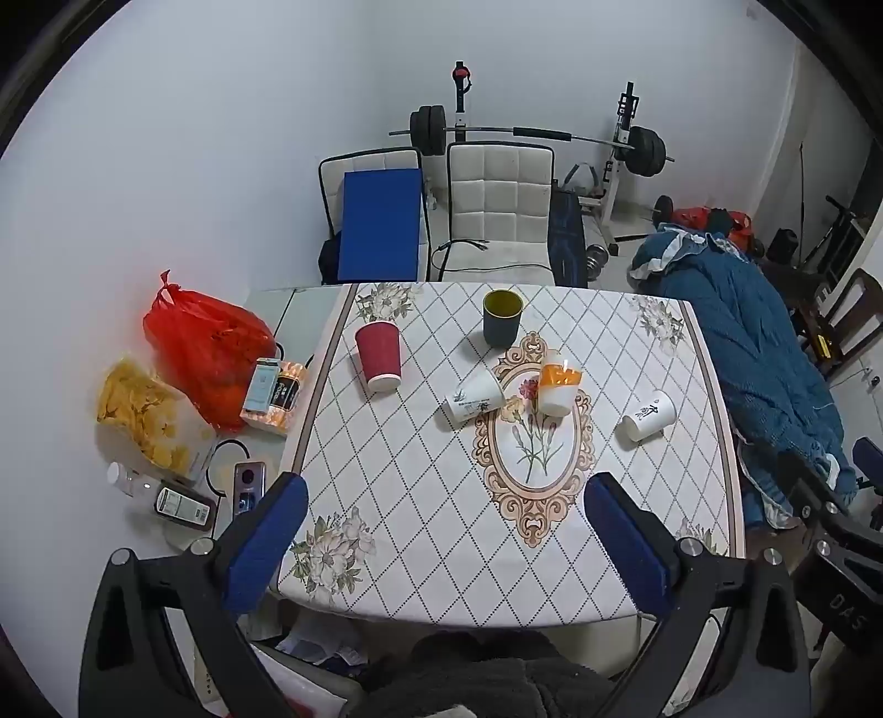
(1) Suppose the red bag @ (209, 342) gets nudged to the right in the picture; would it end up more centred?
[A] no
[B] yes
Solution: [B] yes
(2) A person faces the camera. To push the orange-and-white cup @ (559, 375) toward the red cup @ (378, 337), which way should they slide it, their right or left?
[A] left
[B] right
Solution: [B] right
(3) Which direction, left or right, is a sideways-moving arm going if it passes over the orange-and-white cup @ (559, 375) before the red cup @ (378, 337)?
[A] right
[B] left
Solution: [B] left
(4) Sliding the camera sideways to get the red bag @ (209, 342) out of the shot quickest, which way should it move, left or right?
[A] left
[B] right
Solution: [B] right
